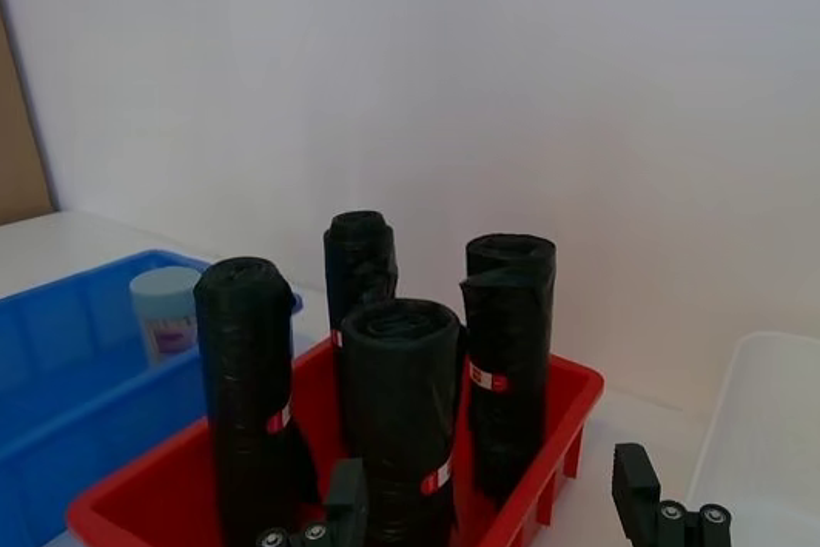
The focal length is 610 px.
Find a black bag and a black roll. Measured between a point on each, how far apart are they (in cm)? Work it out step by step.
Black bag: pixel (264, 464), depth ≈ 29.6 cm
Black roll: pixel (506, 288), depth ≈ 30.2 cm
Offset across the image ≈ 14.7 cm
Depth offset = 30.2 − 29.6 = 0.6 cm
Straight-line distance = √(offset across the image² + depth offset²) = √(14.7² + 0.6²) = 14.7 cm
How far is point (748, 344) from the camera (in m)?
0.336
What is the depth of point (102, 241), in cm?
70.4
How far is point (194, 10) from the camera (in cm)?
56.1
